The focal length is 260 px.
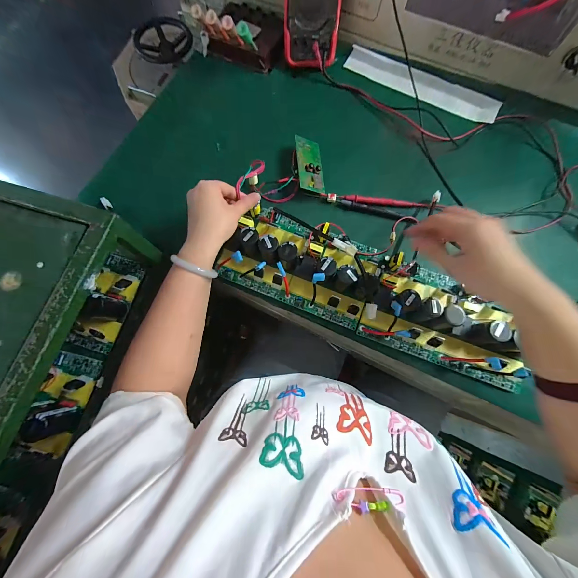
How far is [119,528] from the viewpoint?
0.499 feet

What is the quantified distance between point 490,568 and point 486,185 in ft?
1.78

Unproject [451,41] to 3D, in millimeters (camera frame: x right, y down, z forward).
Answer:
(289, -438, 456)

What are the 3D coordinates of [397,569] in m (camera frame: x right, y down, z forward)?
(0.071, 0.184, 0.169)

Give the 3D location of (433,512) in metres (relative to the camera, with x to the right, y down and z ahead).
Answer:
(0.119, 0.185, 0.213)

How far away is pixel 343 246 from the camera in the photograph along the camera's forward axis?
36.0 cm

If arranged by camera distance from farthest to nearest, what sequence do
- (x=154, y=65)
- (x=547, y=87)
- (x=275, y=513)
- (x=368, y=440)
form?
1. (x=154, y=65)
2. (x=547, y=87)
3. (x=368, y=440)
4. (x=275, y=513)

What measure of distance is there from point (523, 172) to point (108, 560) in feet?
2.27

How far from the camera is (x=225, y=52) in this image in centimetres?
51.7

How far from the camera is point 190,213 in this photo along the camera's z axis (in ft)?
1.15

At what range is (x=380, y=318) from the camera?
0.39 metres

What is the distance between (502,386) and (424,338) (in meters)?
0.12

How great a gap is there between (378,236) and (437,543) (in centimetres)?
38.1

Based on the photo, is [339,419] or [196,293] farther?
[196,293]

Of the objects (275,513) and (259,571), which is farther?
(275,513)

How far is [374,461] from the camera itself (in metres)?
0.24

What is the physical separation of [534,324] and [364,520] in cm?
23.2

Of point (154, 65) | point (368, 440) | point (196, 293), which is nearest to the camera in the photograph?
point (368, 440)

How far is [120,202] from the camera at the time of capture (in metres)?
0.45

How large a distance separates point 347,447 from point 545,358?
0.701ft

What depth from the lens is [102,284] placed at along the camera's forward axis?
0.38 m

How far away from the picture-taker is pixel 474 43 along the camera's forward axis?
443 millimetres

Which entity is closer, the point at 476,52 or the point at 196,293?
the point at 196,293
